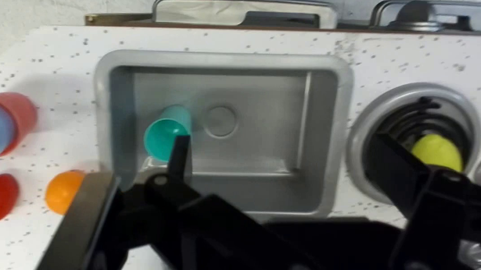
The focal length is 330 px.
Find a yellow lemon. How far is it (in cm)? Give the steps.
Position in the image: (436, 153)
Edge pixels: (435, 165), (443, 136)
Size in the image = sqrt((443 - 435)^2 + (165 - 136)^2) = 30 px
Physical size: about 2.8 cm
Depth = focal length * physical size / size in the image = 330 * 2.8 / 30 = 30.8 cm
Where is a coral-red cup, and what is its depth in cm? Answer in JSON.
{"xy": [22, 115], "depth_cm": 30.7}
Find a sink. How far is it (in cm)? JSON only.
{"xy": [226, 59], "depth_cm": 32.0}
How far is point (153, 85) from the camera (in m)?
0.398
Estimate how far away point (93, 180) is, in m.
0.109
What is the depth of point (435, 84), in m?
0.316
